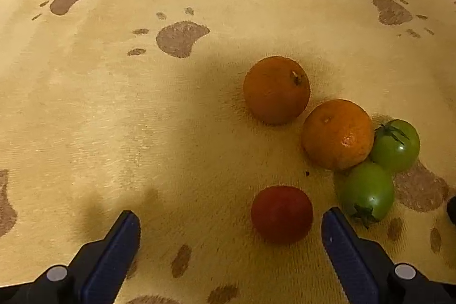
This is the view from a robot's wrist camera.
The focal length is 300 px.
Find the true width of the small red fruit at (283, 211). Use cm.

2.7 cm

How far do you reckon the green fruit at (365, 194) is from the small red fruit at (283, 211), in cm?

4.2 cm

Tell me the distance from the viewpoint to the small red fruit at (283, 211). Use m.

0.117 m

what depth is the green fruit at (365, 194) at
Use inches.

4.9 in

